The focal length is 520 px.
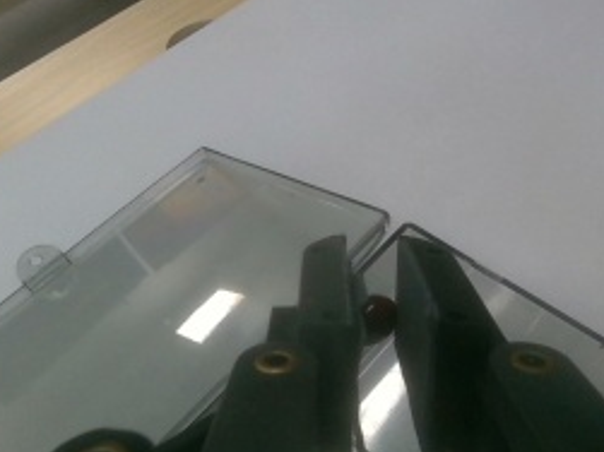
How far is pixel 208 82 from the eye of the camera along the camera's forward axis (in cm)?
30.0

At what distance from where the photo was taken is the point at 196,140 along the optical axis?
27.2cm

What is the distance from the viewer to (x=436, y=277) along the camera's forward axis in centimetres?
8.8

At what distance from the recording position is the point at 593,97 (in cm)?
25.5

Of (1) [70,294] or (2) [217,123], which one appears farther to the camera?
(2) [217,123]

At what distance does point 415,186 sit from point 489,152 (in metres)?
0.041

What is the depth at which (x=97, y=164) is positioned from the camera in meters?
0.270

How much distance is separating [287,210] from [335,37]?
131 millimetres

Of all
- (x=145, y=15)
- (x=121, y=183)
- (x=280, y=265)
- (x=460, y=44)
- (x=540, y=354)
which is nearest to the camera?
(x=540, y=354)

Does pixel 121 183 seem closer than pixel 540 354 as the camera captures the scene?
No

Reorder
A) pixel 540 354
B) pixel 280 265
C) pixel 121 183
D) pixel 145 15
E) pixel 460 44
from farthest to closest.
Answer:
pixel 145 15, pixel 460 44, pixel 121 183, pixel 280 265, pixel 540 354

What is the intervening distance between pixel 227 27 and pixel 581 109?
0.209m

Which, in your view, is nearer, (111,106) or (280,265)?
(280,265)

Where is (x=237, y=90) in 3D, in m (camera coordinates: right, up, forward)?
(-0.036, 0.075, 0.293)

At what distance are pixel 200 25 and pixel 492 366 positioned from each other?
14.36 inches

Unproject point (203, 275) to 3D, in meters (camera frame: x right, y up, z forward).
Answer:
(-0.041, -0.021, 0.221)

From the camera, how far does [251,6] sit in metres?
0.342

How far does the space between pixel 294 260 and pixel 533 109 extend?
14.2 cm

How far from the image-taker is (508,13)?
12.04 inches

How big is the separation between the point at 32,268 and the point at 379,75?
0.646 ft

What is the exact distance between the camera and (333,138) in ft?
0.857

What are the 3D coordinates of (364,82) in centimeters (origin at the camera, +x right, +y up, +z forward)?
(3.4, 7.7, 28.4)

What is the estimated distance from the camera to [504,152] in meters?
0.241
